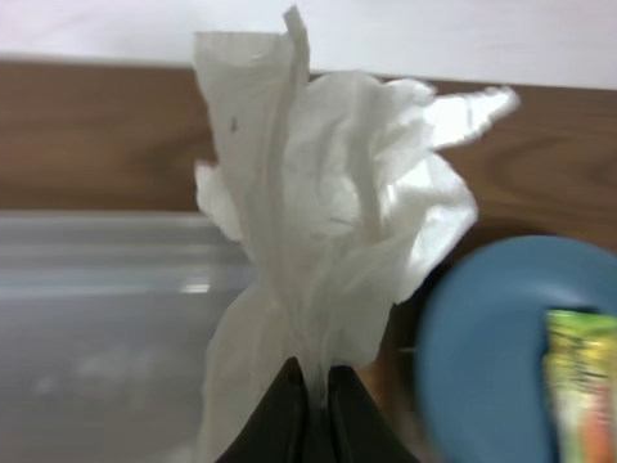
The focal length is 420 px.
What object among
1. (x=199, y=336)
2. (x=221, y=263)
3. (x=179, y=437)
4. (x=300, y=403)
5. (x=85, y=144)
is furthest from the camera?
(x=85, y=144)

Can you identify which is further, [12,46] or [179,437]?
[12,46]

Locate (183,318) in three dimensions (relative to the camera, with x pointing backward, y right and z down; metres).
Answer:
(-0.281, -0.084, 0.058)

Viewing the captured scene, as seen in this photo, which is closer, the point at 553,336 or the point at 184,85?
the point at 553,336

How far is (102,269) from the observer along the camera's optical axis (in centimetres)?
28.6

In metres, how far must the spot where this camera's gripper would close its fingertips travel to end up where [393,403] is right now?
0.207

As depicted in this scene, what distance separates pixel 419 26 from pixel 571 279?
0.231 meters

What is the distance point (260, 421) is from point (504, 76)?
428 mm

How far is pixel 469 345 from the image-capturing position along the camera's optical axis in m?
0.296

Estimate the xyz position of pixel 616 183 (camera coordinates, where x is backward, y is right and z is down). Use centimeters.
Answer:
(-38.7, 29.0, -4.5)

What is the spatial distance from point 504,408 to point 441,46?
294mm

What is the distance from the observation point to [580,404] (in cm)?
27.7

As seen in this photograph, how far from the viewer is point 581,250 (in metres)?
0.290

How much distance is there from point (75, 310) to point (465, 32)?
36.9cm

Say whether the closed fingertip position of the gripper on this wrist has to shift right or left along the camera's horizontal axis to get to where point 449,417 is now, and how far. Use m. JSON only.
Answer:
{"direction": "right", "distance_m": 0.093}

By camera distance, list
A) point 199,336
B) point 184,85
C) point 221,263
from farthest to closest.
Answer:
1. point 184,85
2. point 221,263
3. point 199,336

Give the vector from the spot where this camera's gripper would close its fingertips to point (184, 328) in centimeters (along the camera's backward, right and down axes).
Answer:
(-18.3, -8.3, 3.1)

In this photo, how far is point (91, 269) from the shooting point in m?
0.285

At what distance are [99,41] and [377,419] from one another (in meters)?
0.376

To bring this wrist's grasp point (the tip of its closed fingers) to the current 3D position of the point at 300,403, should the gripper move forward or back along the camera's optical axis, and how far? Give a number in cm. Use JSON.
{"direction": "back", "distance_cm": 2.3}

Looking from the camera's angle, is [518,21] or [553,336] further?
[518,21]

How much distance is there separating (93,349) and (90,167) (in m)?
0.136

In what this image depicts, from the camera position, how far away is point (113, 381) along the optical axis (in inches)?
10.20

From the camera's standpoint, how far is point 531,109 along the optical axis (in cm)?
40.8

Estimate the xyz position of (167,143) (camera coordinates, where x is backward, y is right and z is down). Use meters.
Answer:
(-0.335, -0.113, -0.070)

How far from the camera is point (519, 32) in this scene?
0.352m

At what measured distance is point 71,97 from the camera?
1.114 feet
